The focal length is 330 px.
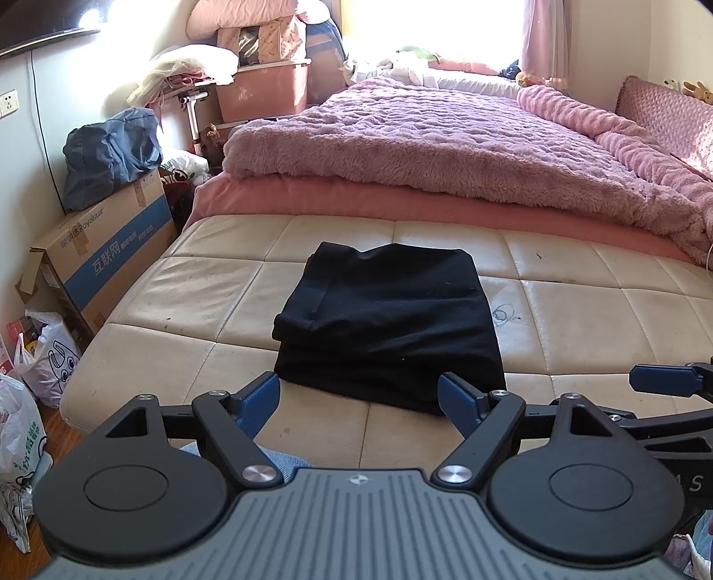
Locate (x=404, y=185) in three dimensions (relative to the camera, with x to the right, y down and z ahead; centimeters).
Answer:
(9.5, -21.9, 61.8)

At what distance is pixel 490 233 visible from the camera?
1.822 feet

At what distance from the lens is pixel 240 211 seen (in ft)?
2.091

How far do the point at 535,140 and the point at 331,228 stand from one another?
785mm

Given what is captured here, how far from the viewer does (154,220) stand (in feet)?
3.829

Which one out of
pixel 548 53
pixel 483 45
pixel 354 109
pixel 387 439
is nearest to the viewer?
pixel 387 439

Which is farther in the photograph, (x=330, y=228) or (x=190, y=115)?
(x=190, y=115)

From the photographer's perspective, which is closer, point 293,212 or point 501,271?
point 501,271

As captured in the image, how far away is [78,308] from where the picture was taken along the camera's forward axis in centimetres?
81.9

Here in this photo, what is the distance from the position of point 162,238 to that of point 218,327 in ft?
3.638

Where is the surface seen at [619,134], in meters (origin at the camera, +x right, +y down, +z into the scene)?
(1.106, -0.688, 0.935)

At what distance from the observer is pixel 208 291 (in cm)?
44.1

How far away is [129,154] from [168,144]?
16.87 inches

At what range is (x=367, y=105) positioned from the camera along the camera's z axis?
1.319m

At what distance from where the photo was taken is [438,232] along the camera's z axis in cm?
55.4

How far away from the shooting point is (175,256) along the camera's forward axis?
0.517 m

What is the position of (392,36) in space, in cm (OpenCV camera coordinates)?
(26.5, -189.3, 185.4)

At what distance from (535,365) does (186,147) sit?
1773mm

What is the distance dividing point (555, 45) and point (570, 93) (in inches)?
14.97

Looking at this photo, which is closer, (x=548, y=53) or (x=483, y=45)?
(x=548, y=53)

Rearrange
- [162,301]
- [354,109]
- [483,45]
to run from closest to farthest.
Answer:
[162,301]
[354,109]
[483,45]

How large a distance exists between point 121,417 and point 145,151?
135.7 cm

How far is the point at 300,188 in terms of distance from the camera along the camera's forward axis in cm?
63.6
